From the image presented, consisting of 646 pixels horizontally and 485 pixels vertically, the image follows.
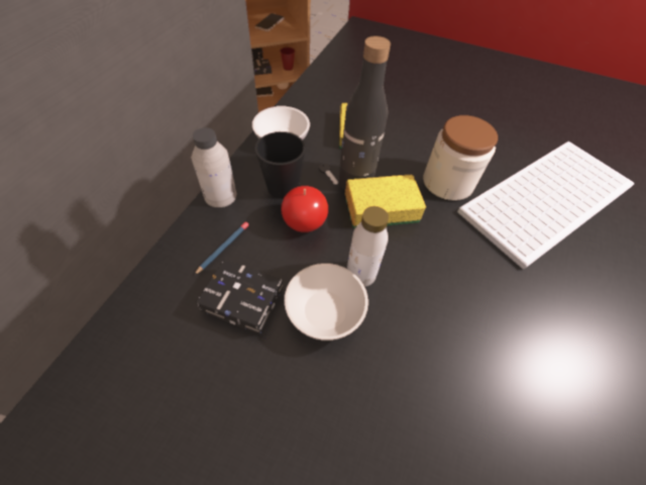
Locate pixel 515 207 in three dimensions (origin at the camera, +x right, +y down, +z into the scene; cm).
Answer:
(30.7, -5.6, 58.1)

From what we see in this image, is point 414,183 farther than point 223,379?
Yes

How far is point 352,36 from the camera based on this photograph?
916 millimetres

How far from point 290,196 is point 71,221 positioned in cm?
57.2

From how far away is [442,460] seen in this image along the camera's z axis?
15.32 inches

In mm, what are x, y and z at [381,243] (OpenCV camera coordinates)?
(69, 1, 430)

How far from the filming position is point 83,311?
0.918 metres

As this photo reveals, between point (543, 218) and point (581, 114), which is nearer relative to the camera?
point (543, 218)

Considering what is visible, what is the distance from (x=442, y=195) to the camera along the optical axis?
59.8cm

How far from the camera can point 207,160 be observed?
505 mm

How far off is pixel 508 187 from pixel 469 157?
12.6cm

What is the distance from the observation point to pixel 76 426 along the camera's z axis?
15.47 inches

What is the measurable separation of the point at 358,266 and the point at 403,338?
10.9cm

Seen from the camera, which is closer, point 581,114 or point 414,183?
point 414,183

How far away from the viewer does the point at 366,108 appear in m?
0.484

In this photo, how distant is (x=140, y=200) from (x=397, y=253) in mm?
747

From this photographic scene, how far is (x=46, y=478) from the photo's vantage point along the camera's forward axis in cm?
36.6
